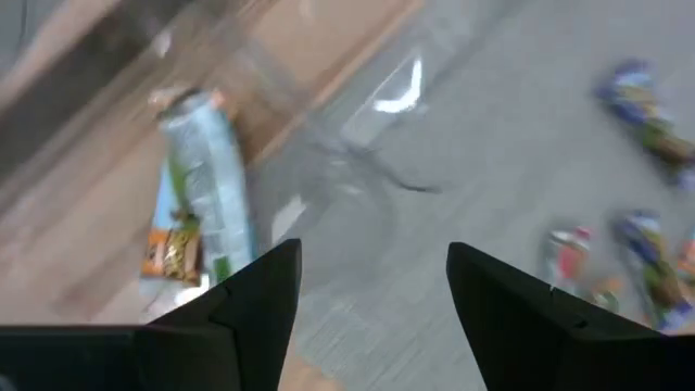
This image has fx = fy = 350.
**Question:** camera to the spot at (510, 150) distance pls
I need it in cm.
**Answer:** 29.8 cm

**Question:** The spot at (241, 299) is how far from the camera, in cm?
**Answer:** 6.7 cm

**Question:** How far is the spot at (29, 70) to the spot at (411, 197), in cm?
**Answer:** 26.5 cm

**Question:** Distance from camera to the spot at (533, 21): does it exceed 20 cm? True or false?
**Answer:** true

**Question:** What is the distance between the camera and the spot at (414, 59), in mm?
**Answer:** 270 mm

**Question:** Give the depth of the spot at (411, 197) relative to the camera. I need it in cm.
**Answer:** 28.4 cm

